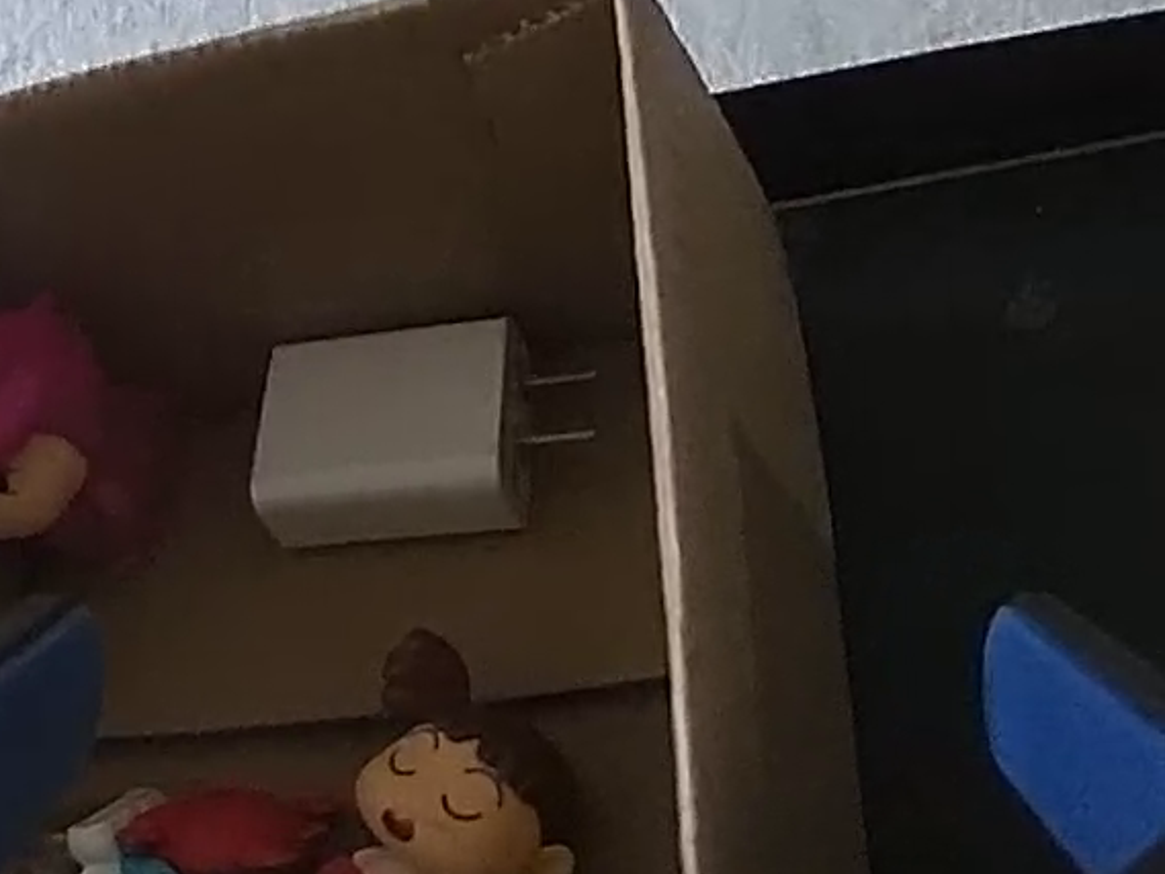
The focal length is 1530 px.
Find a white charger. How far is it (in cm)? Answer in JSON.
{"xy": [398, 461], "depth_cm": 25.9}
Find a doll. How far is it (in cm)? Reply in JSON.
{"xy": [457, 827], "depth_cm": 21.6}
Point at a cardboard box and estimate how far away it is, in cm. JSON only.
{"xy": [693, 445], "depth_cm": 17.5}
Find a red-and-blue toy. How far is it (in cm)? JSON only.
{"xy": [179, 862], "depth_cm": 22.6}
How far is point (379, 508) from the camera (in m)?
0.26
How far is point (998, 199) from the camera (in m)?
0.28
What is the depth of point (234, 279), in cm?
26.6
